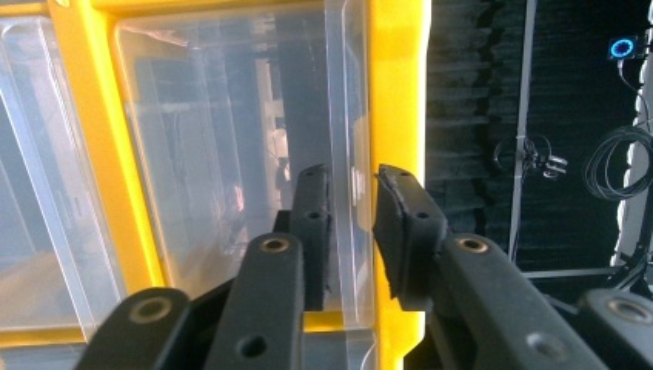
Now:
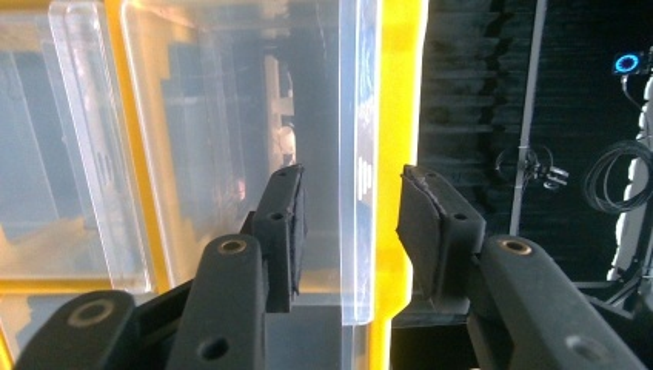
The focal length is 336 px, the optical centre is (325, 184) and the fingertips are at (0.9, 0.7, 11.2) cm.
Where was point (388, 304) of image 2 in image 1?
[400, 342]
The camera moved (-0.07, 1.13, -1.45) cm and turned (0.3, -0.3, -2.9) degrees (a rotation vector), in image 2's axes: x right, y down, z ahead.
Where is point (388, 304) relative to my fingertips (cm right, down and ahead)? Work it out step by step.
Same point in image 1: (400, 342)
Lens distortion: small
With the camera's turn undone = (400, 342) rotated by (-0.3, 0.3, 2.9) degrees = (394, 348)
Shift in y = 348 - 304 = 44 px
Pixels from centre = 348 - 184 = 164 px
Depth = (focal length * move down - pixels from centre * move ahead) / shift = (336 * 1.13 - 164 * (-1.45)) / 44 = (379.68 - (-237.8)) / 44 = 617.48 / 44 = 14.0 cm
Right of the camera = (x - centre x) * depth / focal length = (388 - 325) * 14.0 / 336 = 2.6 cm
Down from the camera = (y - centre y) * depth / focal length = (304 - 184) * 14.0 / 336 = 5.0 cm
Offset = (right, down, depth) - fingertips = (2.6, 5.0, 14.0) - (0.9, 0.7, 11.2) = (1.7, 4.3, 2.8) cm
Would the fingertips close on that exact spot? no
